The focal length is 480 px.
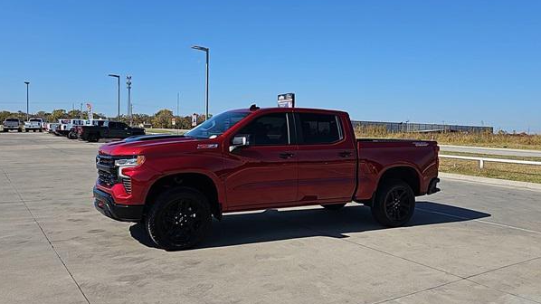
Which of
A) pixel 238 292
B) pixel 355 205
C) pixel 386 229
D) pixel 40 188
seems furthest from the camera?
pixel 40 188

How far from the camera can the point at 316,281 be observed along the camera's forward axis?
5.26 meters

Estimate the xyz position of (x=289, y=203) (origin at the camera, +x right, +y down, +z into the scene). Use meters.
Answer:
(0.29, 0.77, 7.18)

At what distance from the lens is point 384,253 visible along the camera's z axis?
6460 millimetres

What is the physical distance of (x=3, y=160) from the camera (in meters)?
20.4

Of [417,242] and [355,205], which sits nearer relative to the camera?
[417,242]

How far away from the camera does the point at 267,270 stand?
222 inches

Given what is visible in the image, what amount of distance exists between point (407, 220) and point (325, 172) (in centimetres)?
201

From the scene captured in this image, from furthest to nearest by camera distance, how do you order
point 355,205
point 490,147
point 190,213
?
point 490,147, point 355,205, point 190,213

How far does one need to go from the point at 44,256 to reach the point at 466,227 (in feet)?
21.9

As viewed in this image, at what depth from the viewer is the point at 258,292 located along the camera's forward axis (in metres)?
4.90

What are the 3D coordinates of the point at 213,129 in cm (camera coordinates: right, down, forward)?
(-85, -33, 716)

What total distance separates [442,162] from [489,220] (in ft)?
43.7

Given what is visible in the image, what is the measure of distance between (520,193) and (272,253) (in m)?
9.62

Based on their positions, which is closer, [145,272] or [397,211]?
[145,272]

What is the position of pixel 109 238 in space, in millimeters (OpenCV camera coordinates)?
(-2395, 1282, 7100)

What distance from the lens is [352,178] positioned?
7.72 meters

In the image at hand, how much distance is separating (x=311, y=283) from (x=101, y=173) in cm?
341

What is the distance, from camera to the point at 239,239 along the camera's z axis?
7.14 m

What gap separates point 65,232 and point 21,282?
2466 millimetres

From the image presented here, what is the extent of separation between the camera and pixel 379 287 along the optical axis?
16.8ft

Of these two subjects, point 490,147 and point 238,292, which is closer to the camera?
point 238,292

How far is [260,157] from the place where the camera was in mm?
6891
